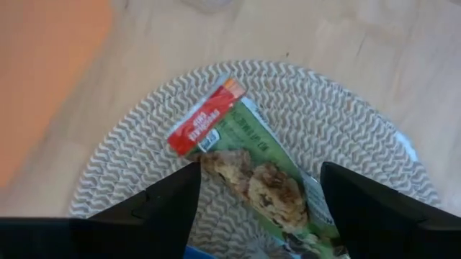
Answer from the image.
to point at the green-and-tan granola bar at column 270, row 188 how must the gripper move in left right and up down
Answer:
0.8 centimetres right and 0.7 centimetres down.
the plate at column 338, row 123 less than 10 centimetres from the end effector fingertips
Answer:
Yes.
